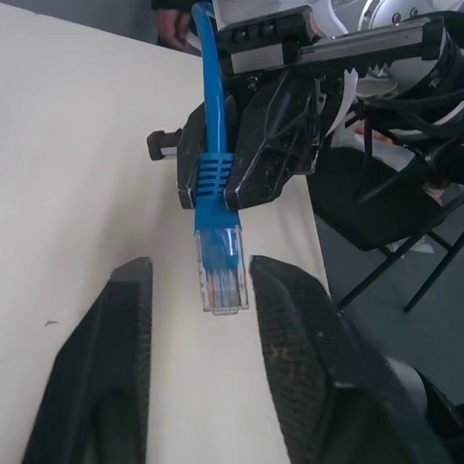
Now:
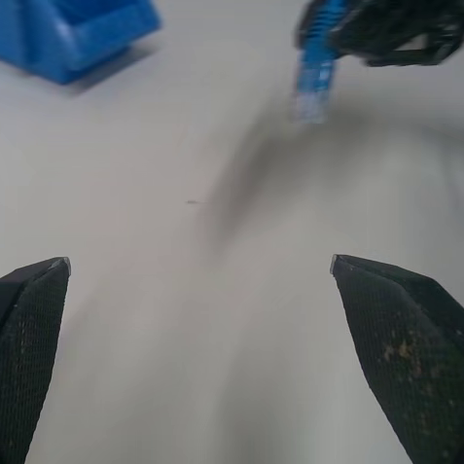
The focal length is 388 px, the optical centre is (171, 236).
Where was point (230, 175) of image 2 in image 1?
[86, 273]
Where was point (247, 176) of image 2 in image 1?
[105, 270]
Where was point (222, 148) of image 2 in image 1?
[72, 238]
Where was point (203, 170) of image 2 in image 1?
[56, 273]
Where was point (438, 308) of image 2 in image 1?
on the gripper
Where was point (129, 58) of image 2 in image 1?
out of view
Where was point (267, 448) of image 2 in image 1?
out of view
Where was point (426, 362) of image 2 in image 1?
on the gripper
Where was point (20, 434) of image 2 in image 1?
on the gripper
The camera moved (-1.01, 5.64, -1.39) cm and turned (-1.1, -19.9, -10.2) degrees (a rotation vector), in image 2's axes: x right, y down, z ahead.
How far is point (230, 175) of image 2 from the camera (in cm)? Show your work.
Same point in image 1: (86, 273)
Lens distortion: small
Without the rotation = (86, 273) rotated by (1.1, 19.9, 10.2) degrees = (217, 261)
Parallax in y = 261 - 175 = 86 px
Pixels from centre = 261 - 236 = 25 px
Depth = (focal length * move down - pixels from centre * move ahead) / parallax = (388 * 5.64 - 25 * (-1.39)) / 86 = (2188.32 - (-34.75)) / 86 = 2223.07 / 86 = 25.8 cm
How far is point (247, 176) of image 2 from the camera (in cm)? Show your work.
Same point in image 1: (105, 270)
Lens distortion: small
Without the rotation = (105, 270) rotated by (1.1, 19.9, 10.2) degrees = (236, 262)
Parallax in y = 262 - 176 = 86 px
Pixels from centre = 262 - 236 = 26 px
Depth = (focal length * move down - pixels from centre * move ahead) / parallax = (388 * 5.64 - 26 * (-1.39)) / 86 = (2188.32 - (-36.14)) / 86 = 2224.46 / 86 = 25.9 cm
